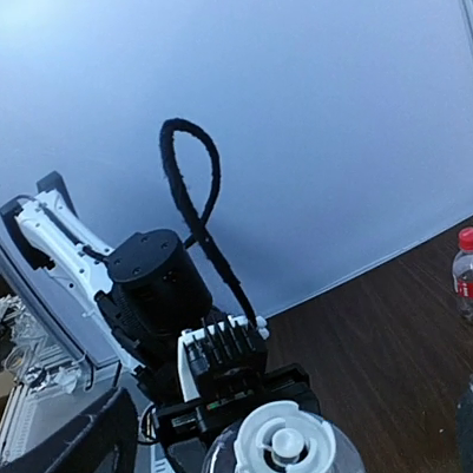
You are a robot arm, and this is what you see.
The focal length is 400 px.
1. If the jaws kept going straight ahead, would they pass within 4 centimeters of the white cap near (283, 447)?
Yes
